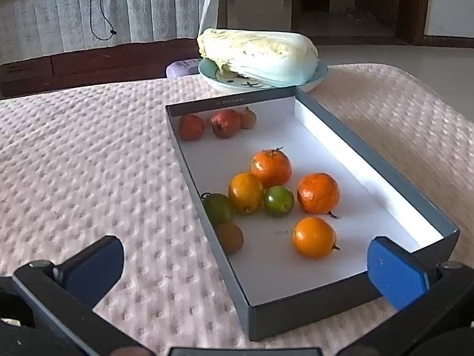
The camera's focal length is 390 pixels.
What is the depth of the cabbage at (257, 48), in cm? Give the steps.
Physical size ≈ 7.5 cm
Edge pixels: (256, 79), (258, 31)
Apparent size = sqrt((258 - 256)^2 + (79 - 31)^2) = 48 px
Distance from the camera = focal length * physical size / apparent size = 390 * 7.5 / 48 = 60.9 cm
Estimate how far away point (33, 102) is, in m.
0.573
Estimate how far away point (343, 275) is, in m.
0.286
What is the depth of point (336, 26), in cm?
289.0
